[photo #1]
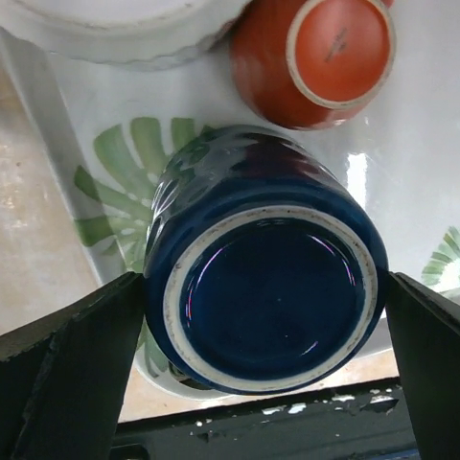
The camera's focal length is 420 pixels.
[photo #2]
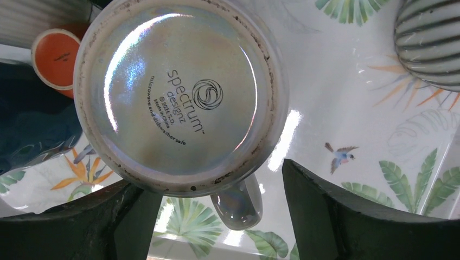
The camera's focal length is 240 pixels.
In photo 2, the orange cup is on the left.
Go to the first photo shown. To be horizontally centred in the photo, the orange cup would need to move left.
